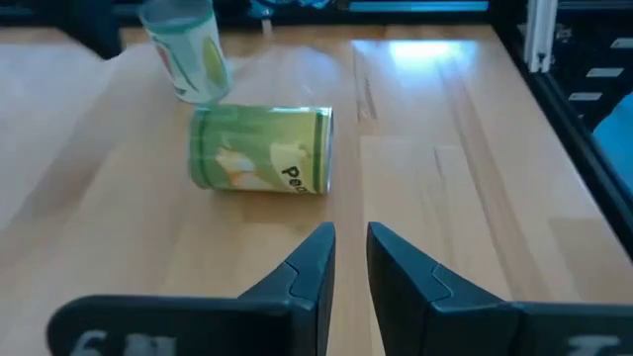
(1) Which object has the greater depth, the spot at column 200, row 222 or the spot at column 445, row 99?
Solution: That's the spot at column 445, row 99.
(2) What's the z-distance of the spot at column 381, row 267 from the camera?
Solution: I'd estimate 8.5 centimetres.
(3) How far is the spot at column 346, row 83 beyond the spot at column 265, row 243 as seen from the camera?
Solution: Estimated 11.7 centimetres.
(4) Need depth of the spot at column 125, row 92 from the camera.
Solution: Looks like 36.5 centimetres.
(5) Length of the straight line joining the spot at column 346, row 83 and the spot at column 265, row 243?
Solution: I get 20.7 centimetres.
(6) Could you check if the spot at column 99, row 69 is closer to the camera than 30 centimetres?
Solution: No.
